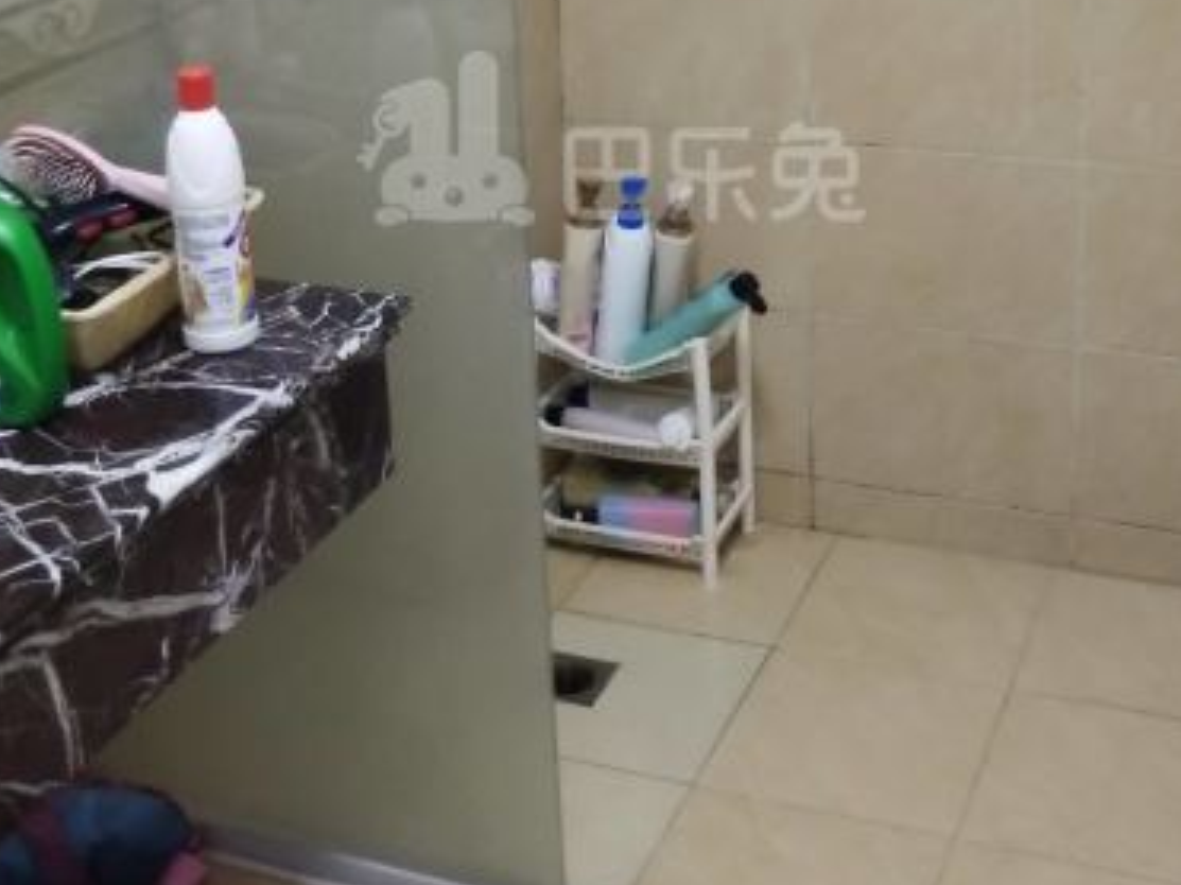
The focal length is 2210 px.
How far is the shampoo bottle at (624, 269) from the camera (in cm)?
284.9
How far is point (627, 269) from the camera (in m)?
2.820
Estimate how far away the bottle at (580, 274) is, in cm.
289.2
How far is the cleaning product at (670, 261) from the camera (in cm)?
289.3
